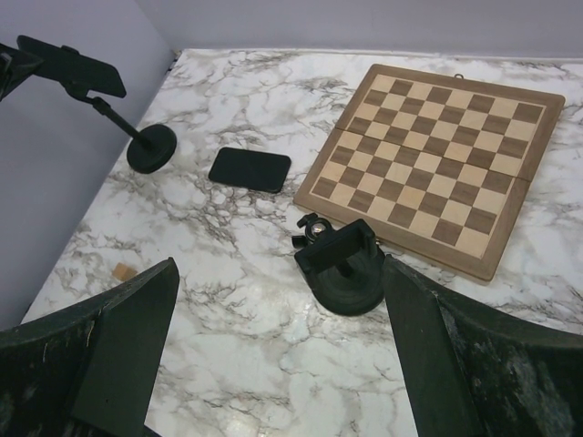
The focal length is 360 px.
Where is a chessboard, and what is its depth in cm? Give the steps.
Position in the image: (430, 157)
Edge pixels: (342, 115), (526, 191)
Span in the image = √((526 − 342)² + (191 − 115)²) = 199 px
Actual span ≈ 28.8 cm
Distance = focal length × actual span / span in the image = 360 × 28.8 / 199 = 52.1 cm
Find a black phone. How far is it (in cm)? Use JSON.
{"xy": [253, 170], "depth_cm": 62.2}
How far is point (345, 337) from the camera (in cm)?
46.9
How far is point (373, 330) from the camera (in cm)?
46.1
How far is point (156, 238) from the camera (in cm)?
63.7
